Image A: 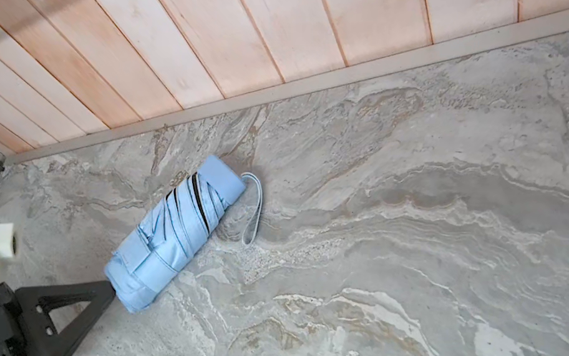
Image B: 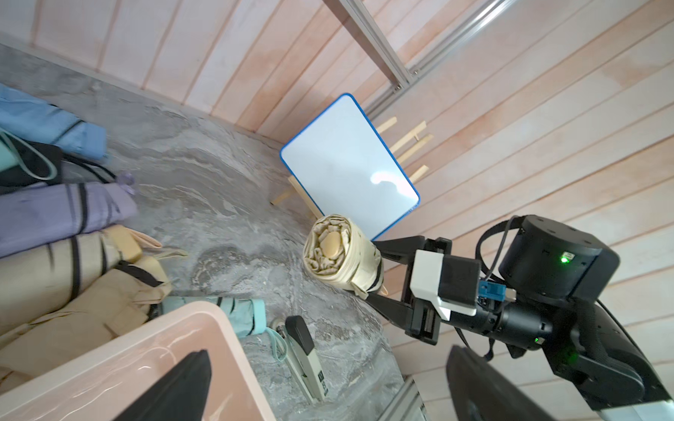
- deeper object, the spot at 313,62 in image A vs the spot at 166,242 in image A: The spot at 313,62 in image A
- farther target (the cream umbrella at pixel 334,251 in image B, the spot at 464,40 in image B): The spot at 464,40 in image B
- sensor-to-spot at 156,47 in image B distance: 17.6 inches
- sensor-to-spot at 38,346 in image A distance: 11.4 inches
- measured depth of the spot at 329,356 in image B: 20.7 inches
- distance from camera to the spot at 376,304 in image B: 10.1 inches
